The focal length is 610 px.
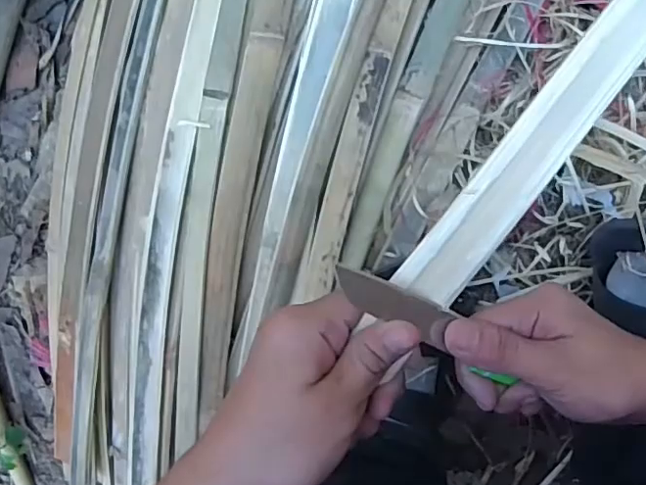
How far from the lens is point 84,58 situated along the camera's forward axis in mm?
552

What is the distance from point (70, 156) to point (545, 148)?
0.479m

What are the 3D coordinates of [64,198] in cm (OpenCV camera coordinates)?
(-27.1, -4.4, 58.4)

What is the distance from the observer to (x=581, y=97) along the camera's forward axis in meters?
0.250

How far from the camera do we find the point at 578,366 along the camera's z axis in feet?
0.875

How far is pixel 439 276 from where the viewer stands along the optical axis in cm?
27.7

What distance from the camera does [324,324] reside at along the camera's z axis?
10.64 inches

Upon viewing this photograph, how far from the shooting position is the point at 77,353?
58.5 centimetres

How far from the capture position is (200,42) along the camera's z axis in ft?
1.661

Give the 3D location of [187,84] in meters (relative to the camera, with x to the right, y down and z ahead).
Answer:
(-0.123, -0.137, 0.514)

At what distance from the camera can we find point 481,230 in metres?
0.270

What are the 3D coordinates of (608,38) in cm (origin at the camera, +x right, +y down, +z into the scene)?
(12.8, -9.5, 24.2)

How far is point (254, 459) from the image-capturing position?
247 millimetres
